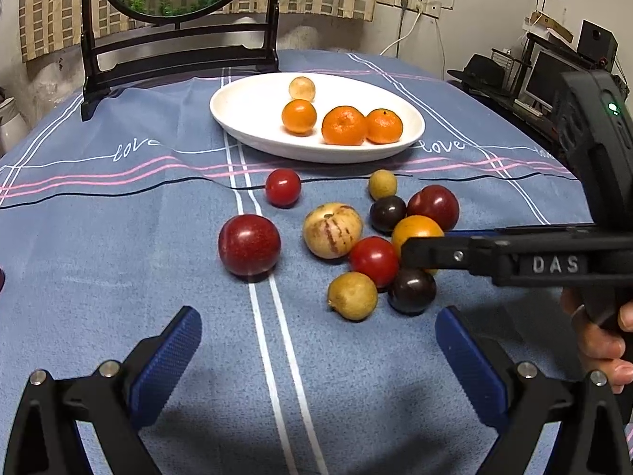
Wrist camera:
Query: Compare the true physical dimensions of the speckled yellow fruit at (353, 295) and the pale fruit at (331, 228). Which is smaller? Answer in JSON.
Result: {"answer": "speckled yellow fruit"}
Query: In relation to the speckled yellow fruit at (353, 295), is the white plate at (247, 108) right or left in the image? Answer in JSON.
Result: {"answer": "left"}
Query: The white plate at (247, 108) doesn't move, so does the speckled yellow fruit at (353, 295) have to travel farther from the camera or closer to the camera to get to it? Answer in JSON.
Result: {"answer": "farther"}
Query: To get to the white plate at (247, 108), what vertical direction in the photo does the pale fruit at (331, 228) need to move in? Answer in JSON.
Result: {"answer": "up"}
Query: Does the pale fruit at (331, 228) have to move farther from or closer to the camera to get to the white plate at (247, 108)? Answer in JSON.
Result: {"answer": "farther"}
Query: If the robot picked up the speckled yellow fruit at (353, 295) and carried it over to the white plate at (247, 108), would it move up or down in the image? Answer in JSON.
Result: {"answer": "up"}
